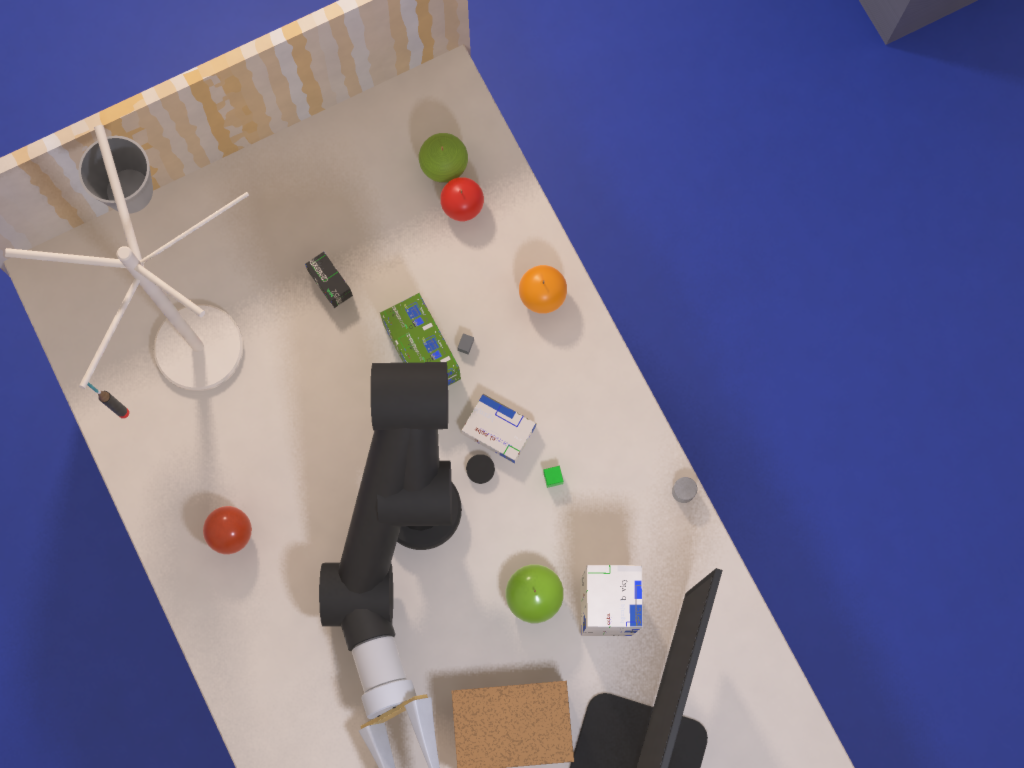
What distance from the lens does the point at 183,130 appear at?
87.75 inches

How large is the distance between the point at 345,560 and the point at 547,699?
1.062 feet

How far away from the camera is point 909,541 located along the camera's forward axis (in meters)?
2.863

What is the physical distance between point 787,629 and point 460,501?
2.817 feet

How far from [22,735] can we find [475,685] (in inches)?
39.56

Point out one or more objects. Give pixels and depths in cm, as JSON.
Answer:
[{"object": "ball", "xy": [227, 530], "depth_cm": 219.0}, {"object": "marker", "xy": [113, 404], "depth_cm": 198.4}]

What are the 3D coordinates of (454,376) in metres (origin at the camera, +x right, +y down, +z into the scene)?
(-0.081, -0.011, 2.266)

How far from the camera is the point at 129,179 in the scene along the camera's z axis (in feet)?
6.694

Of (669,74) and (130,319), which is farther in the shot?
(669,74)

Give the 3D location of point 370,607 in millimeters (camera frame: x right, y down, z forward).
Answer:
(-189, 298, 2142)

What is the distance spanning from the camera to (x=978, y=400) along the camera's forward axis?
9.577 ft

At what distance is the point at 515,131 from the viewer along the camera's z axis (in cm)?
302.9

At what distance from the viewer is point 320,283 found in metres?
2.293

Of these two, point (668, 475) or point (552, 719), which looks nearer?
point (552, 719)

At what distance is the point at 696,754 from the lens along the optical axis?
7.159ft

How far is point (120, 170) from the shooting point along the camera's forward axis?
2.041 metres

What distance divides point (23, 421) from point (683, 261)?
4.069 feet

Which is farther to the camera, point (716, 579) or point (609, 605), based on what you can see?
point (609, 605)
